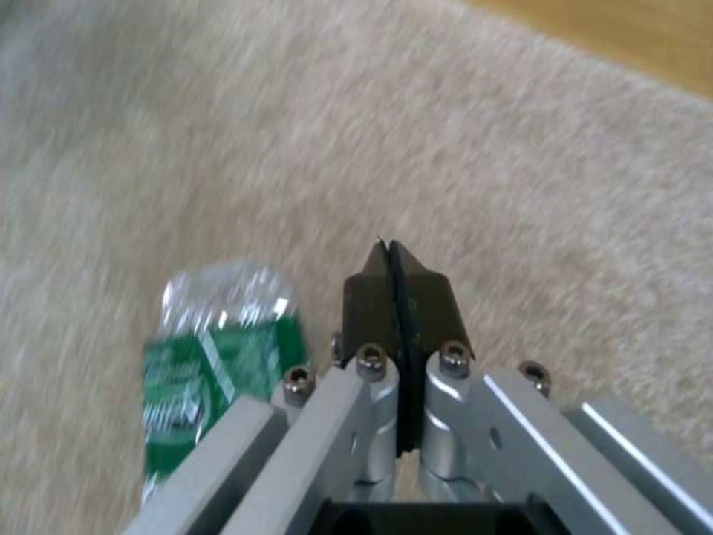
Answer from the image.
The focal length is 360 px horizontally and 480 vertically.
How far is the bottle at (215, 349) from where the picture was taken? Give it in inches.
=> It's roughly 7.8in from the lens.
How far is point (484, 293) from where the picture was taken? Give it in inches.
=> It's roughly 9.4in from the lens.
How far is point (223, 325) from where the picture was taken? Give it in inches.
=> It's roughly 8.1in from the lens.
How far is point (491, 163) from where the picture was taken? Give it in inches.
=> It's roughly 10.8in from the lens.
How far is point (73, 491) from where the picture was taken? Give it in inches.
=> It's roughly 7.3in from the lens.
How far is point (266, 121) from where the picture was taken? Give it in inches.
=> It's roughly 11.0in from the lens.
